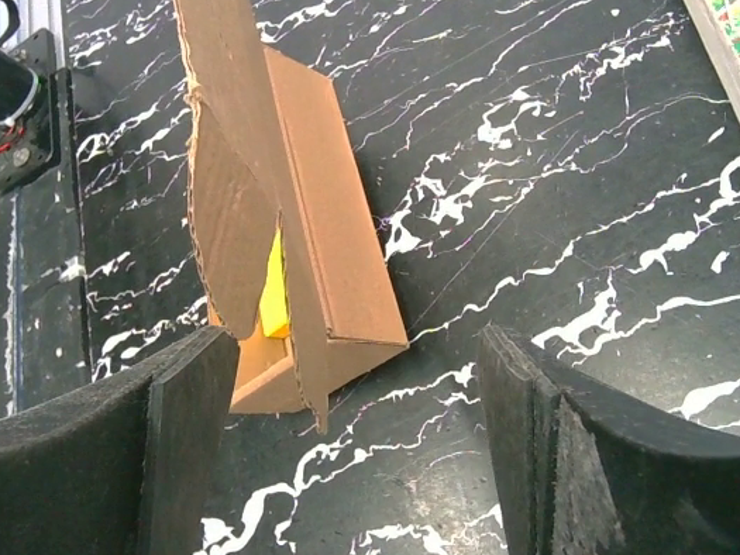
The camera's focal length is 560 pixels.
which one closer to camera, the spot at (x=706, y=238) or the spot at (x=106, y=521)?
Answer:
spot at (x=106, y=521)
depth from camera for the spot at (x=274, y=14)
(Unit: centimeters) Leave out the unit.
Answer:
45
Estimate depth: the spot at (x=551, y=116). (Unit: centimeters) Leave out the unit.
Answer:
32
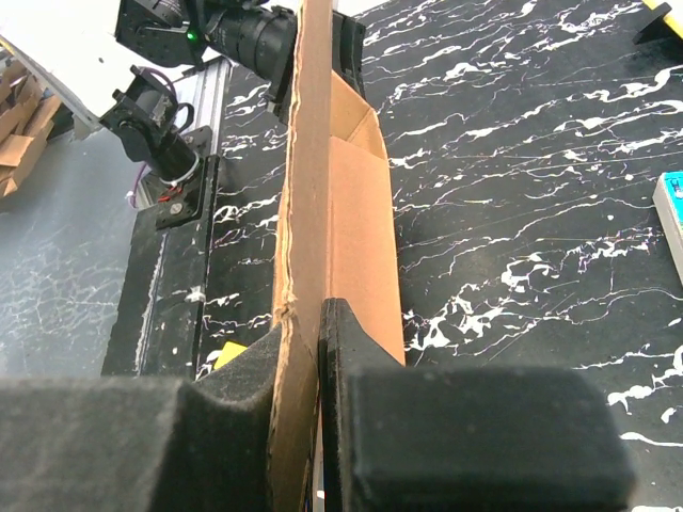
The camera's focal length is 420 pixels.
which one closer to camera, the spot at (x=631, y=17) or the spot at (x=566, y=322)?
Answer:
spot at (x=566, y=322)
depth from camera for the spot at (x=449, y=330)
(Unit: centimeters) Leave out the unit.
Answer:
36
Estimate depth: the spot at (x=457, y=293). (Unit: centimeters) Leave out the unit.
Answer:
37
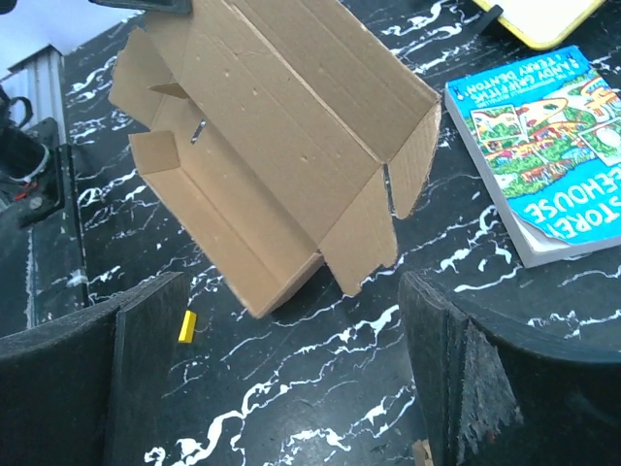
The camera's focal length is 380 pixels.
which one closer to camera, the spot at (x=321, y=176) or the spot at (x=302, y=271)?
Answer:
spot at (x=321, y=176)
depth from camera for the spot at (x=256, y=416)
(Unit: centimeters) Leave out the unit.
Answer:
32
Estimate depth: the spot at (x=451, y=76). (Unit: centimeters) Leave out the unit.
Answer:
42
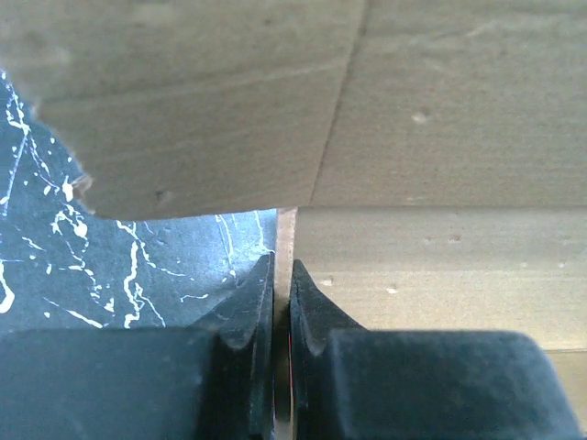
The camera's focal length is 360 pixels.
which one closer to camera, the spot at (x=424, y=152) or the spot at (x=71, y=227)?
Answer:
spot at (x=424, y=152)
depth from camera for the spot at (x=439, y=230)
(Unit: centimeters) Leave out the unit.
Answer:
15
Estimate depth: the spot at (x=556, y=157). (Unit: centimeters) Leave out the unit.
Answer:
8
